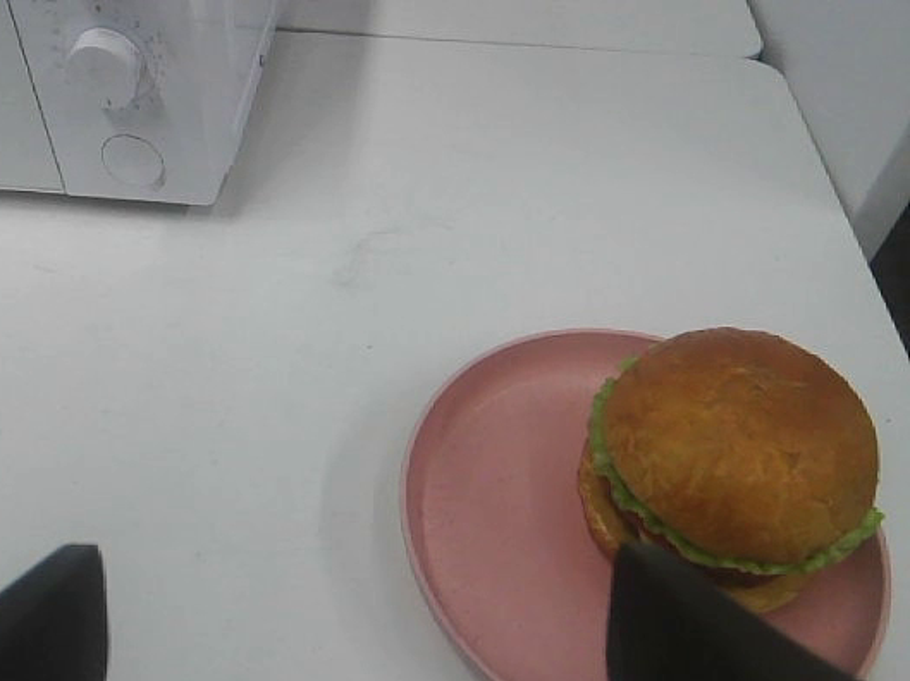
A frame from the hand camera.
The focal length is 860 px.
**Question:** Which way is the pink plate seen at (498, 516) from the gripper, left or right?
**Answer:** That's right.

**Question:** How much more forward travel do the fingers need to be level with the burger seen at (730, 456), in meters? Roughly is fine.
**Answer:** 0.17m more.

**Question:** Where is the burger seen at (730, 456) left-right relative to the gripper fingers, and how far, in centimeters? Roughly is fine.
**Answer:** About 14cm to the right, I think.

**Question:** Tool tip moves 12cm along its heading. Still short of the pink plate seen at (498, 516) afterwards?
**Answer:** yes

